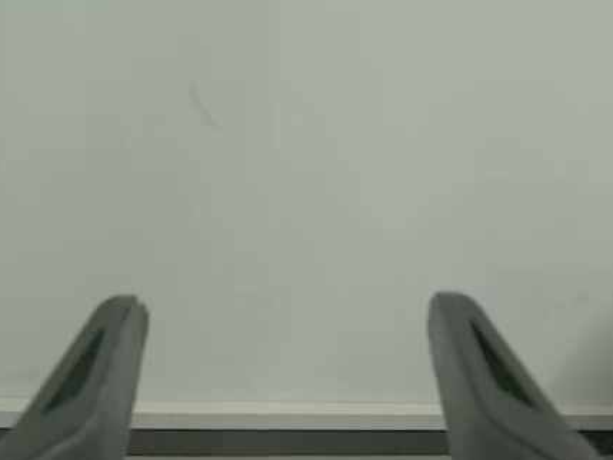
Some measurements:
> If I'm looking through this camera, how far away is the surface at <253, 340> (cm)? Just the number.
63.1
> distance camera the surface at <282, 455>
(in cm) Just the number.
71.5
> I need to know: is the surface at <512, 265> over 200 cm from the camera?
No.
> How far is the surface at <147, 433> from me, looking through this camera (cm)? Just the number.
66.7
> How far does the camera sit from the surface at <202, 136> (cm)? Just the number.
51.8
